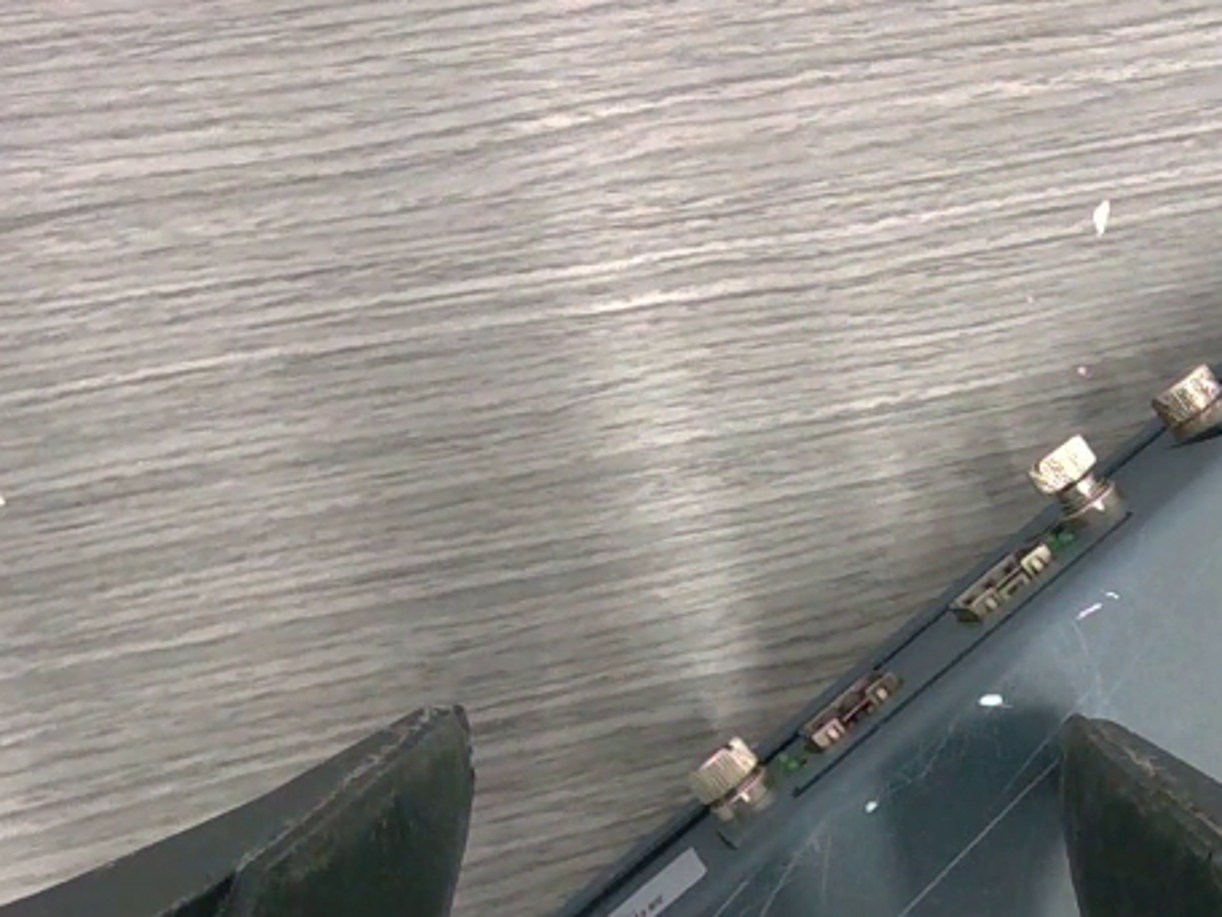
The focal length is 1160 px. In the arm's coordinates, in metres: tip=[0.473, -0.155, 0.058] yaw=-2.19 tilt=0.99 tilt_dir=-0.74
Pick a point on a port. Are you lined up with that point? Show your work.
Port: pixel (872, 690)
Where the gripper would land, going straight down: (742, 738)
Error right in the image ≈ 0.018 m
Error up in the image ≈ 0.007 m
Image right, in the arm's axes = (cos(yaw), sin(yaw)) = (cos(-2.19), sin(-2.19)) = (-0.580, -0.814)
Image up, in the arm's axes = (-sin(yaw), cos(yaw)) = (0.814, -0.580)
Move = error right × image right + error up × image up = 0.018 × (-0.580, -0.814) + 0.007 × (0.814, -0.580) = (-0.005, -0.019) m
New position = tip + move = (0.473, -0.155) + (-0.005, -0.019) = (0.468, -0.174) m
Distance to move = √((-0.005)² + (-0.019)²) = 0.01965 m
Lined up (within 0.02 m)? 0.01965 < 0.02, so yes
